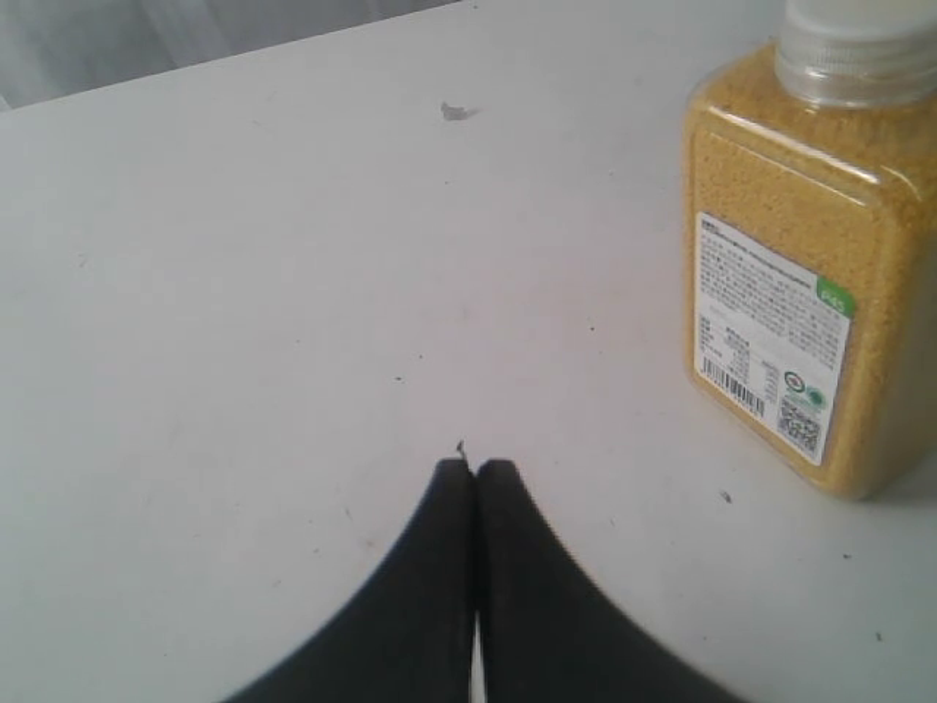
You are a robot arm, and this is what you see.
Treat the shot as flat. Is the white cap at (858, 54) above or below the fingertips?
Above.
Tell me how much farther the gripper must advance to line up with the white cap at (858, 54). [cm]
7.1 cm.
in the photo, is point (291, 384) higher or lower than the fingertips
Higher.
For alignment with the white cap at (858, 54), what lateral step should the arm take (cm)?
8.5 cm to the right.
